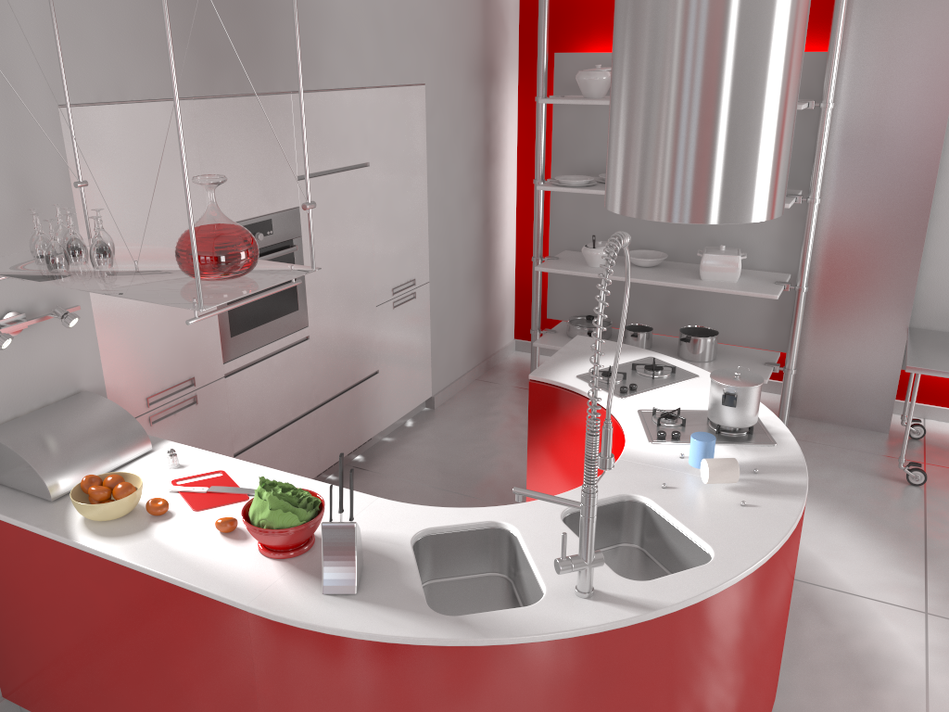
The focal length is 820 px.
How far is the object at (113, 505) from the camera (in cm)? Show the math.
Endpoints: (72, 502), (142, 482)
True span ≈ 22.2 cm
Span in pixels = √((142 - 72)² + (502 - 482)²) = 73 px
Distance from the camera = focal length × true span / span in pixels = 820 × 22.2 / 73 = 249.4 cm
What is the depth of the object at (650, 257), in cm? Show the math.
Endpoints: (629, 257), (667, 257)
True span ≈ 23.9 cm
Span in pixels = 667 - 629 = 38 px
Distance from the camera = focal length × true span / span in pixels = 820 × 23.9 / 38 = 515.7 cm
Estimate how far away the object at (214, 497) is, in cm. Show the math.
Endpoints: (171, 482), (248, 499)
True span ≈ 25.2 cm
Span in pixels = √((248 - 171)² + (499 - 482)²) = 79 px
Distance from the camera = focal length × true span / span in pixels = 820 × 25.2 / 79 = 261.6 cm
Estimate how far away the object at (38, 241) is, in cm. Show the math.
Endpoints: (34, 210), (42, 264)
True span ≈ 15.5 cm
Span in pixels = √((42 - 34)² + (264 - 210)²) = 55 px
Distance from the camera = focal length × true span / span in pixels = 820 × 15.5 / 55 = 231.1 cm
